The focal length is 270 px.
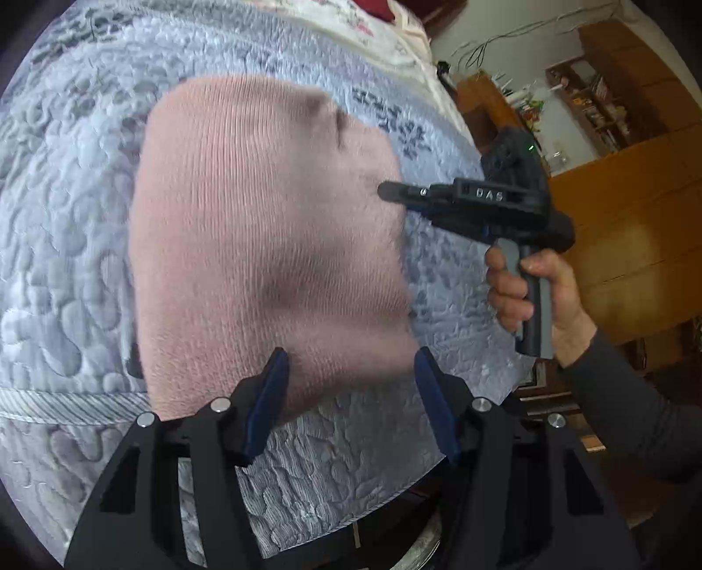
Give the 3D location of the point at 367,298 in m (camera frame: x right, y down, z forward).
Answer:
(0.011, 0.008, 0.199)

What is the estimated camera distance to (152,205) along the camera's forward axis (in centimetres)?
10.5

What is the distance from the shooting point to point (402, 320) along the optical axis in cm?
22.6

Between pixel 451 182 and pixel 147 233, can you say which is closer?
pixel 147 233

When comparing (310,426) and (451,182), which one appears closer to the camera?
(310,426)

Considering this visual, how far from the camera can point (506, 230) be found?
0.644 ft

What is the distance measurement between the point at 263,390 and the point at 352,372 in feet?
0.32

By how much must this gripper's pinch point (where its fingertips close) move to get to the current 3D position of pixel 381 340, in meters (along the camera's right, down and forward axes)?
(0.023, 0.005, 0.073)

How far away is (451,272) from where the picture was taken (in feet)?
1.24

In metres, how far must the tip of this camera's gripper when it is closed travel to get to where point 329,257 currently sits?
0.07

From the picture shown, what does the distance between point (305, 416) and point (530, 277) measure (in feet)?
0.70

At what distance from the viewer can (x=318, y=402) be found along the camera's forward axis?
16.5 cm

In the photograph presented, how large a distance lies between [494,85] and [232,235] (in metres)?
2.46

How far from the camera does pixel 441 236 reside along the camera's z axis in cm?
38.0

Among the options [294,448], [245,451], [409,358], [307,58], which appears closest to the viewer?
[245,451]

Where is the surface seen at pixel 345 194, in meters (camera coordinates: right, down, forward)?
(-0.005, -0.071, 0.196)

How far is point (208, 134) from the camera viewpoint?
0.12m

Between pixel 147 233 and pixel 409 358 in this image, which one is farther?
pixel 409 358

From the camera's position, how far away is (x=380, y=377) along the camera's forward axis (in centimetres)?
20.0

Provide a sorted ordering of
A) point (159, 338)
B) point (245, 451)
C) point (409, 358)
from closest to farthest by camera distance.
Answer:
point (245, 451)
point (159, 338)
point (409, 358)

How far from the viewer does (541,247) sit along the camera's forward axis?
0.592ft

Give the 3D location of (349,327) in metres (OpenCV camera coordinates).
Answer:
(-0.002, 0.027, 0.184)

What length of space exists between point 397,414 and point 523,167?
0.26 metres

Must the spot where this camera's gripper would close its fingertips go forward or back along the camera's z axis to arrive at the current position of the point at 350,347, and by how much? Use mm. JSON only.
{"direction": "forward", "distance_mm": 48}

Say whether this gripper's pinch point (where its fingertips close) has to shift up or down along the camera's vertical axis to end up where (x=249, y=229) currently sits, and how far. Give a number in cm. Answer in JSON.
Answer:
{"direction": "up", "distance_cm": 6.5}

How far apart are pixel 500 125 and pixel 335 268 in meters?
2.15

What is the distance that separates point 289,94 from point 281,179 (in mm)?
77
